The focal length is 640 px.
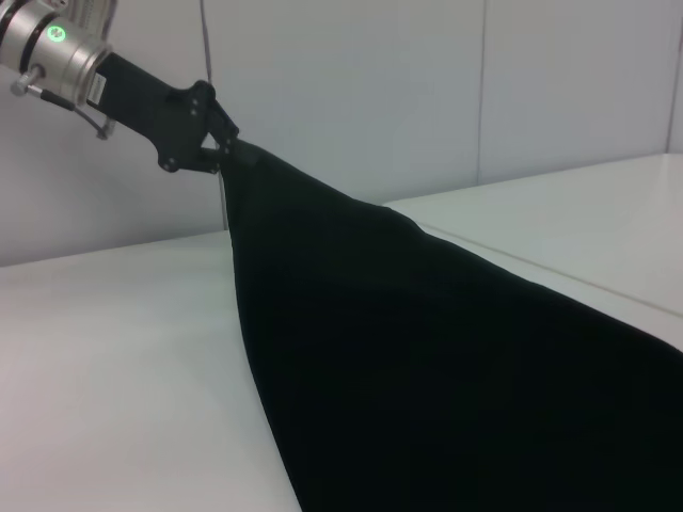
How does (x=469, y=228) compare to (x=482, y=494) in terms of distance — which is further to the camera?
(x=469, y=228)

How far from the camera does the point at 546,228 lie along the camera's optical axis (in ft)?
2.34

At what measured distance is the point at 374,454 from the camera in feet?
1.09

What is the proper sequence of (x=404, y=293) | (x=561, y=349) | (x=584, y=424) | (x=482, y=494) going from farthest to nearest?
(x=404, y=293)
(x=561, y=349)
(x=584, y=424)
(x=482, y=494)

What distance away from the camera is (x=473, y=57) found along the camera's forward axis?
87.8 cm

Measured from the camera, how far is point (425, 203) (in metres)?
0.85

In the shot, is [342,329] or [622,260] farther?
[622,260]

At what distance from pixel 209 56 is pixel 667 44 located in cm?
72.6

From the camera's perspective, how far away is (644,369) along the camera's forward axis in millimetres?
404

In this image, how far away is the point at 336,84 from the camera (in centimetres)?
79.9

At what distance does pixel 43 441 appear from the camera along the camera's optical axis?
0.36 meters

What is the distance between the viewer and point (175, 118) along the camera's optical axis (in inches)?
20.76

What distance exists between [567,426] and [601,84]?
779mm

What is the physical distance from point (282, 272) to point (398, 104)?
0.38 m

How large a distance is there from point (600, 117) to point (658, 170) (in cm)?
11.9

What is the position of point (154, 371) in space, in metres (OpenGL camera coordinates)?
(-0.129, -0.076, -0.433)

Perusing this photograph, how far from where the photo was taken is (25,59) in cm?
49.3

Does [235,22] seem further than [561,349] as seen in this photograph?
Yes

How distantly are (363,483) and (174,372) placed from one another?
17.3cm

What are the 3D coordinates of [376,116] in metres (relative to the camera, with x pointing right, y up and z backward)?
(0.036, 0.183, -0.838)

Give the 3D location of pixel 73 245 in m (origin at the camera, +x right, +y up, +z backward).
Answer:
(-0.300, 0.013, -0.712)

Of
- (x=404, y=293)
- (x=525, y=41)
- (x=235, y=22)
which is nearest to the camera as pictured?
(x=404, y=293)

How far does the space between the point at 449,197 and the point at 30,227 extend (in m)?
0.51
